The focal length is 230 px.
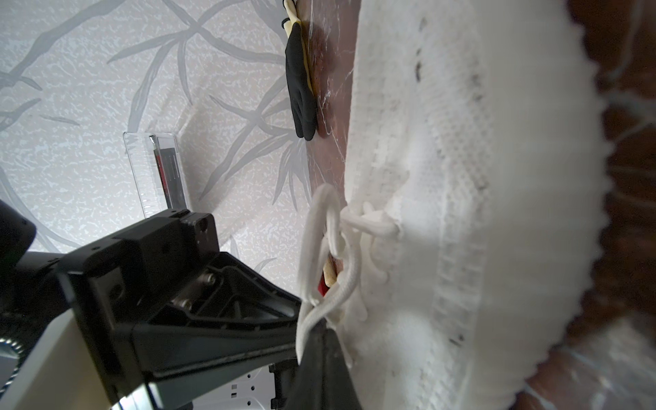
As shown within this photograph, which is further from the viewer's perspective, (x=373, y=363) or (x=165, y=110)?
(x=165, y=110)

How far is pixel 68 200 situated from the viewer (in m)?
0.584

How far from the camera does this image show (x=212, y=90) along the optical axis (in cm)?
58.2

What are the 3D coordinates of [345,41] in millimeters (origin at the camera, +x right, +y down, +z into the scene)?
(23, -140, 209)

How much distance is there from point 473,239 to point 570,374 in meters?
0.050

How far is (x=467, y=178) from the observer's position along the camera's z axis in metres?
0.061

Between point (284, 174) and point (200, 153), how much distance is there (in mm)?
225

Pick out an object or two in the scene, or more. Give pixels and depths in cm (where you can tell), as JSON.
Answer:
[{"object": "shoe", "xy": [461, 178], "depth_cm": 6.1}, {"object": "lace", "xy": [316, 213]}]

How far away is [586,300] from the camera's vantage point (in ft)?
0.203

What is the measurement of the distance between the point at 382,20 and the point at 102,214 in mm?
792

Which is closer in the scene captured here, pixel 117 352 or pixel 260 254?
pixel 117 352

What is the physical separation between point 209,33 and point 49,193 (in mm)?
543

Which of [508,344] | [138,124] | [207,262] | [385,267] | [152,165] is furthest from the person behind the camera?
[138,124]

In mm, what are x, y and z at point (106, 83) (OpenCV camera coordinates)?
(-500, -272, 541)

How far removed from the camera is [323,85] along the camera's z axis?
31.3 cm

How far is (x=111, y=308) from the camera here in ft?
0.331

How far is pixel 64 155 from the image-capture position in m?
0.559

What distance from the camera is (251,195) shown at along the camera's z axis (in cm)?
66.0
